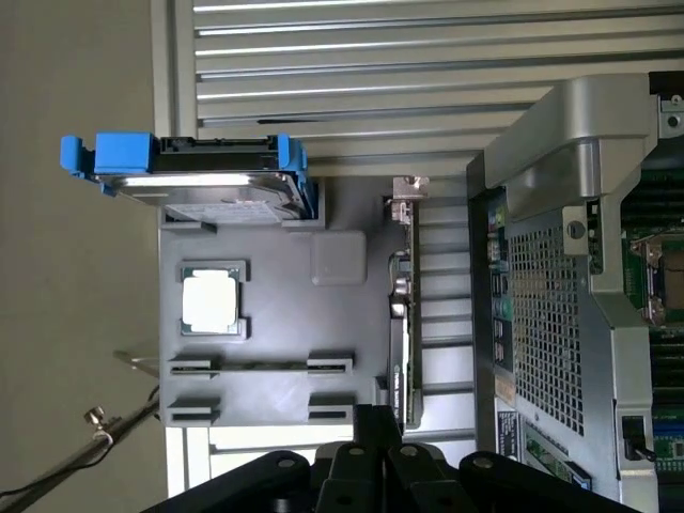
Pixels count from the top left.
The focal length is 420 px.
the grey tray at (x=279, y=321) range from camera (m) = 0.35
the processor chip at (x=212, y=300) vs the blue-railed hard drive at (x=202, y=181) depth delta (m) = 0.13
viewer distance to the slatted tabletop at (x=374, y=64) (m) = 0.37
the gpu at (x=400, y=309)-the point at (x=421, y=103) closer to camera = gpu at (x=400, y=309)
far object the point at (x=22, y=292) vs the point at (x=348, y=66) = point at (x=22, y=292)
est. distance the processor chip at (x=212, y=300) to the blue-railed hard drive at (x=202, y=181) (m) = 0.15
